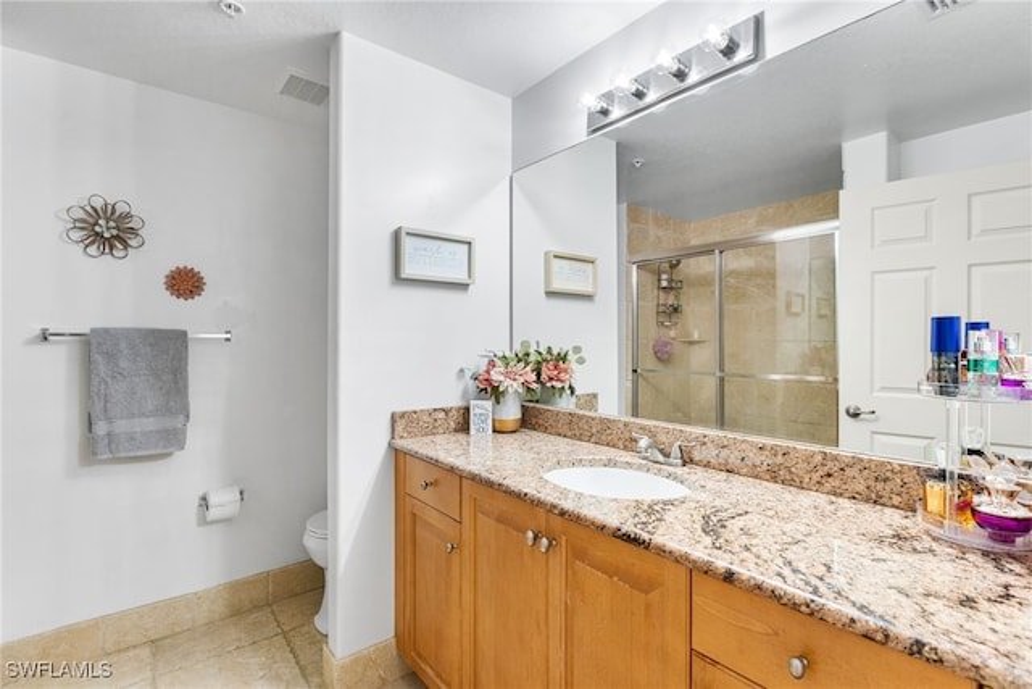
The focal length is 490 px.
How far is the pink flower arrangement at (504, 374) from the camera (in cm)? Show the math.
Edges: (469, 377), (537, 377)
True size ≈ 27.8 cm
Size in pixels = 537 - 469 = 68 px
Depth = focal length * true size / size in pixels = 490 * 27.8 / 68 = 200.3 cm
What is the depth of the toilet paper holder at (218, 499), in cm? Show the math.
Edges: (199, 501), (244, 493)
True size ≈ 20.5 cm
Size in pixels = sqrt((244 - 199)^2 + (501 - 493)^2) = 46 px
Depth = focal length * true size / size in pixels = 490 * 20.5 / 46 = 218.4 cm
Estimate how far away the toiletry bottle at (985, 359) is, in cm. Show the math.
Edges: (983, 329), (983, 397)
True size ≈ 13.7 cm
Size in pixels = 397 - 329 = 68 px
Depth = focal length * true size / size in pixels = 490 * 13.7 / 68 = 98.7 cm
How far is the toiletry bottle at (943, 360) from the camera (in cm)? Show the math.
Edges: (945, 315), (945, 395)
True size ≈ 17.0 cm
Size in pixels = 395 - 315 = 80 px
Depth = focal length * true size / size in pixels = 490 * 17.0 / 80 = 104.1 cm
